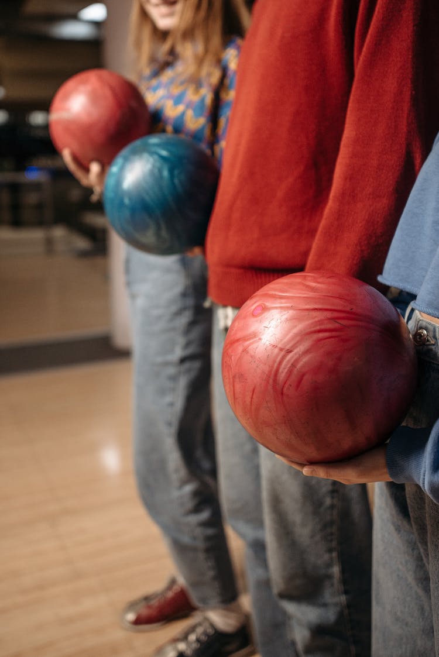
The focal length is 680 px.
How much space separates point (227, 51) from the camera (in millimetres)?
1335

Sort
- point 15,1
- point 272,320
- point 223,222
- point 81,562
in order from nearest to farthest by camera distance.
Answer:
point 272,320 → point 223,222 → point 81,562 → point 15,1

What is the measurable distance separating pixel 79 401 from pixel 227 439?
6.28 ft

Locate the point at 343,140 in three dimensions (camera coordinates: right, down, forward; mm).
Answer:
(163, -247, 889)

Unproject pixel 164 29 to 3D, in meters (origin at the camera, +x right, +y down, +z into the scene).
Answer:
(-0.12, -0.63, 1.42)

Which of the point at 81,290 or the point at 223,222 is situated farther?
the point at 81,290

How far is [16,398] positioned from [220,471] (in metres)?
1.99

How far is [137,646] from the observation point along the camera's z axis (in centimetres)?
163

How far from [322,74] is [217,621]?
4.10 ft

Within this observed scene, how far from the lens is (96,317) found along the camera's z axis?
4586mm

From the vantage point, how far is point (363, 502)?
1.11 m

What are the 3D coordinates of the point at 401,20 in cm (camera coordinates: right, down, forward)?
(22, -38, 83)

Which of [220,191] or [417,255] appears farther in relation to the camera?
[220,191]

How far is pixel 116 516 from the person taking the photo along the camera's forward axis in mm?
2168

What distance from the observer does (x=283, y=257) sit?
987 mm

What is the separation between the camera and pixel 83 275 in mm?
6258

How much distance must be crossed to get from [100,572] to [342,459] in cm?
135

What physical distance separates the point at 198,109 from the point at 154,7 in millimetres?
256

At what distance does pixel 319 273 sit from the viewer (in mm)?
773

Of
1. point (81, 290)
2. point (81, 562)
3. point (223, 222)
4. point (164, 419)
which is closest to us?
point (223, 222)

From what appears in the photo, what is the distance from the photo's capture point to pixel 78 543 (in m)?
2.02

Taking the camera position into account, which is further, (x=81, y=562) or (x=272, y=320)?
(x=81, y=562)

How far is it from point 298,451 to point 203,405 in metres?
0.87
